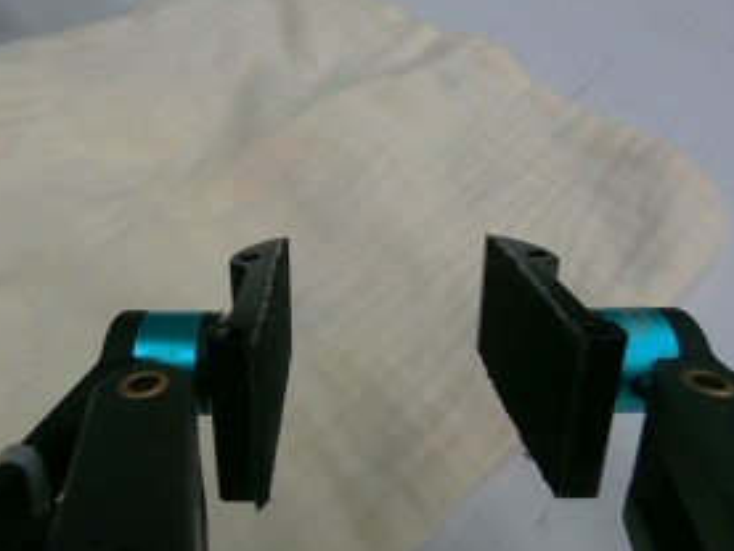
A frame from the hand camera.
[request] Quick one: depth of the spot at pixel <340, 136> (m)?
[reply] 0.230 m
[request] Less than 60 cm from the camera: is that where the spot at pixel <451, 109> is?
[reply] yes
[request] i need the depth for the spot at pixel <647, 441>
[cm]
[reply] 7.6 cm
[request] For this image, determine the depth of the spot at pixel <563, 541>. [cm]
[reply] 15.2 cm
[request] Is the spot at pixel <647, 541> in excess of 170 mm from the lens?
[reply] no
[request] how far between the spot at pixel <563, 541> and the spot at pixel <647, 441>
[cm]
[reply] 9.0 cm
